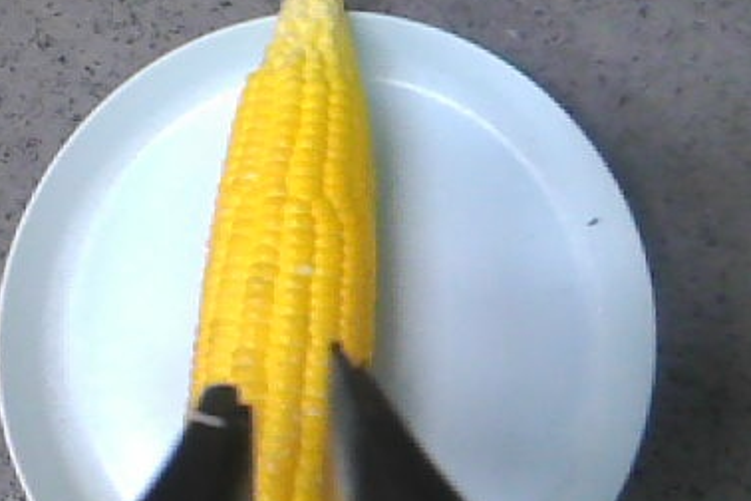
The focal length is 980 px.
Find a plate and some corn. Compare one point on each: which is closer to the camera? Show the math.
Plate: at (515, 313), depth ~ 27.3 cm
Corn: at (291, 269), depth ~ 24.6 cm
Compare the depths: 24.6 < 27.3
Closer: corn
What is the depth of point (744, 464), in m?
0.258
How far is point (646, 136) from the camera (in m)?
0.282
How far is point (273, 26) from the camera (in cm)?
29.2
